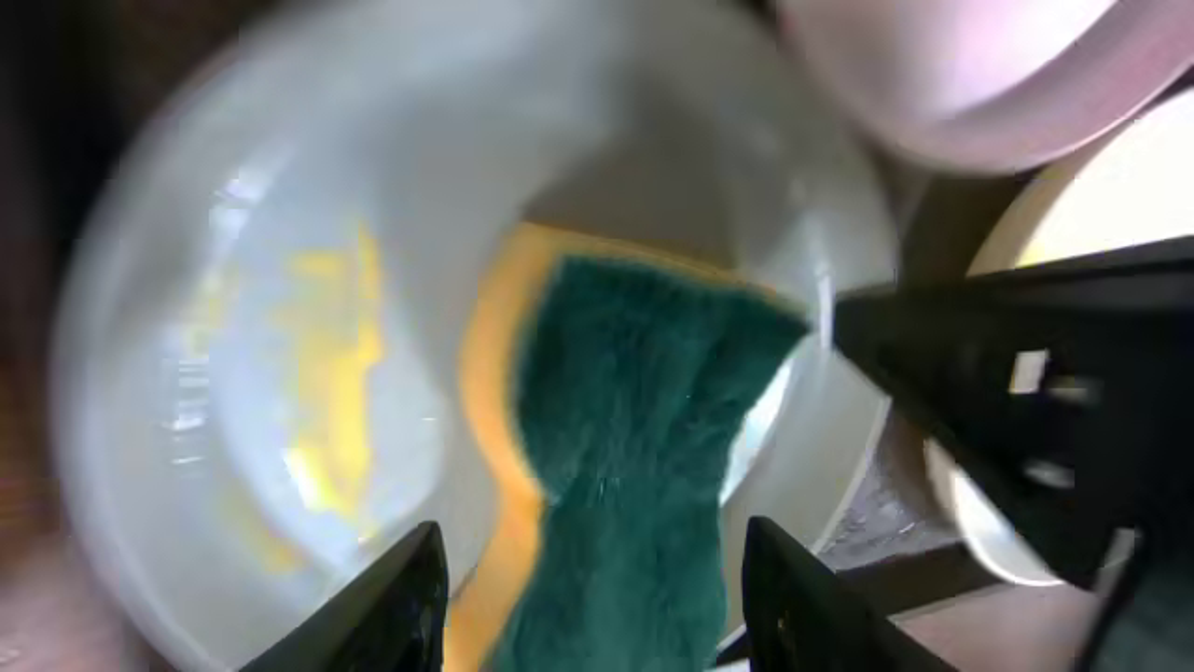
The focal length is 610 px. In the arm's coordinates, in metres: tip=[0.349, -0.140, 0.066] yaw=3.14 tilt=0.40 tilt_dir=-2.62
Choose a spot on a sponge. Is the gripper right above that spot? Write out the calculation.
Sponge: pixel (625, 430)
Spot straight below the gripper: (529, 445)
Gap right in the image ≈ 0.020 m
Gap up in the image ≈ 0.004 m
Image right, in the arm's axes = (cos(yaw), sin(yaw)) = (cos(3.14), sin(3.14)) = (-1.000, 0.002)
Image up, in the arm's axes = (-sin(yaw), cos(yaw)) = (-0.002, -1.000)
Move = gap right × image right + gap up × image up = 0.020 × (-1.000, 0.002) + 0.004 × (-0.002, -1.000) = (-0.020, -0.004) m
New position = tip + move = (0.349, -0.140) + (-0.020, -0.004) = (0.329, -0.144) m
Distance to move = √((-0.020)² + (-0.004)²) = 0.02040 m
Lined up (within 0.02 m)? 0.02040 ≥ 0.02, so no
